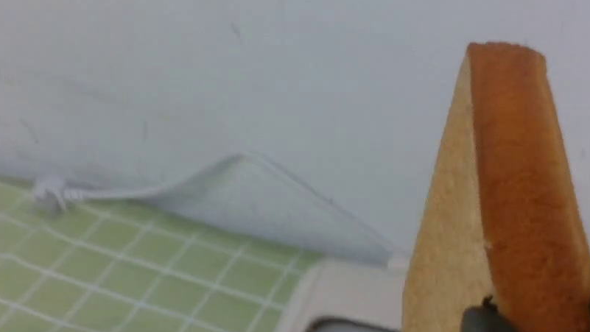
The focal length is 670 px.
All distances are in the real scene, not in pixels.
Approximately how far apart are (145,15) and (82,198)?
23.9cm

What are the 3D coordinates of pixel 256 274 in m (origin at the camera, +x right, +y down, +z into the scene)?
(-0.034, 0.095, 0.583)

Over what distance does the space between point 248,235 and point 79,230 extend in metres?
0.170

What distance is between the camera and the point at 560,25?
0.400 m

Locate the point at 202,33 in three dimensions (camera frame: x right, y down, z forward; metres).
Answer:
(-0.072, -0.102, 0.517)

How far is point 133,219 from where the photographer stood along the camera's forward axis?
26.00 inches

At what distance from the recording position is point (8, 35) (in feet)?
2.043

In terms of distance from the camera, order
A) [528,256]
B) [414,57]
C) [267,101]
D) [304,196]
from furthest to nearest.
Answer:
1. [304,196]
2. [267,101]
3. [414,57]
4. [528,256]

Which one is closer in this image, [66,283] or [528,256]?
[528,256]

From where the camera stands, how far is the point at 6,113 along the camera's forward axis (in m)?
0.702

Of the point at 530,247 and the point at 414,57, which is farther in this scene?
the point at 414,57

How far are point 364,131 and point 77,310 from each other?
287mm

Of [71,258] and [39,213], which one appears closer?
[71,258]

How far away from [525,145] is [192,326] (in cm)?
43.6

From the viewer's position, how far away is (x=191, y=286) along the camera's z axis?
0.577m

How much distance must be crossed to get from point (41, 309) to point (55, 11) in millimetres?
257

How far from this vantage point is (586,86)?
1.362 feet

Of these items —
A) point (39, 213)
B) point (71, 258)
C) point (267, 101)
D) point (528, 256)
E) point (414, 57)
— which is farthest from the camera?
point (39, 213)

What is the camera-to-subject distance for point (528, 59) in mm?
172

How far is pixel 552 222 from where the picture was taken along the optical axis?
12.8cm

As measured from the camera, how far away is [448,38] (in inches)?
17.10

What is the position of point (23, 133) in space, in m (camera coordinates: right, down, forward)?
(-0.290, -0.035, 0.711)

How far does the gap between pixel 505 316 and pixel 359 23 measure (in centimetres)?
36.3
